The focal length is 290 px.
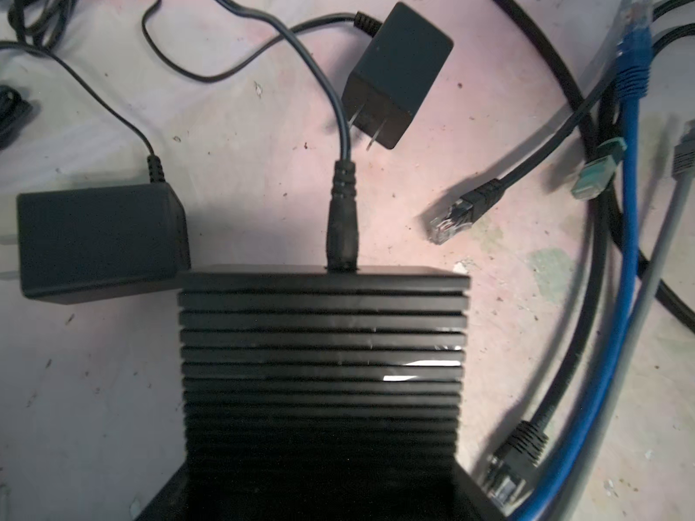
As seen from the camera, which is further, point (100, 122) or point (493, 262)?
point (493, 262)

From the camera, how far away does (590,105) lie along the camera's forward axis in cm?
19.8

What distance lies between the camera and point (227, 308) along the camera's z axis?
0.062 meters

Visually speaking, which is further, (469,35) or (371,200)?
(469,35)

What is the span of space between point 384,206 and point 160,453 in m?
0.145

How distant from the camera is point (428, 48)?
0.501 ft

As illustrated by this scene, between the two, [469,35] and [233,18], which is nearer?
[233,18]

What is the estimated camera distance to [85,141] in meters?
0.123

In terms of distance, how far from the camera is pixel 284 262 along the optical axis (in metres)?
0.136

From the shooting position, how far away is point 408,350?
67 millimetres

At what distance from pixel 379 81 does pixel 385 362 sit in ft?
0.399

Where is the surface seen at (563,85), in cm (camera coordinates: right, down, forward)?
(13.4, -10.2, 21.0)

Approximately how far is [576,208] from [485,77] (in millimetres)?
91

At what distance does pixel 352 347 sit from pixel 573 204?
18.9 centimetres

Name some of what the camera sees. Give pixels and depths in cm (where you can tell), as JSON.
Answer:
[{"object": "switch", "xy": [322, 361], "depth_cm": 6.6}, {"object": "blue cable", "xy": [631, 226]}, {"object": "adapter", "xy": [395, 74], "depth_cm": 14.4}, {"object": "barrel jack", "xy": [342, 226], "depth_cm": 7.8}]

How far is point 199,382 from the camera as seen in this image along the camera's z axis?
0.062 metres

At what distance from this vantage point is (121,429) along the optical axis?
103 millimetres

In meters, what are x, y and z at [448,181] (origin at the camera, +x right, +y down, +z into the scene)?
(0.055, -0.039, 0.172)
